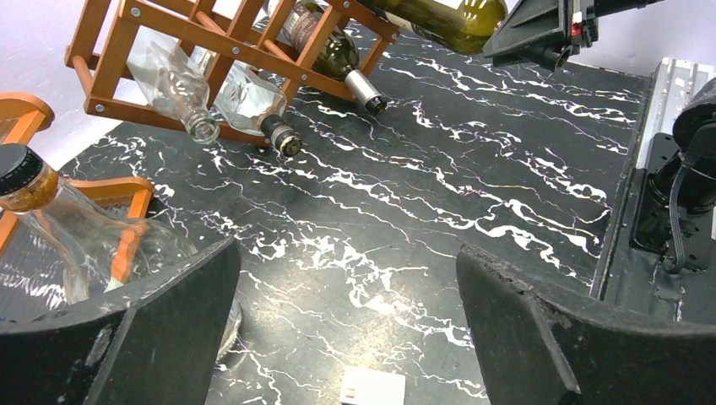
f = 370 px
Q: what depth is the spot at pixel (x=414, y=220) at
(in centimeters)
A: 44.0
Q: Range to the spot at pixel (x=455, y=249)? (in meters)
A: 0.414
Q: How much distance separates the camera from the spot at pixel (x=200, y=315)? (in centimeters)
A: 11.3
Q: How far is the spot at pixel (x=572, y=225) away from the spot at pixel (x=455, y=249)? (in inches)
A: 5.5
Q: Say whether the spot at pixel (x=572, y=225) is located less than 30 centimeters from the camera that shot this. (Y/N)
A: N
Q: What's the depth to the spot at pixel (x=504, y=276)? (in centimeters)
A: 10.3
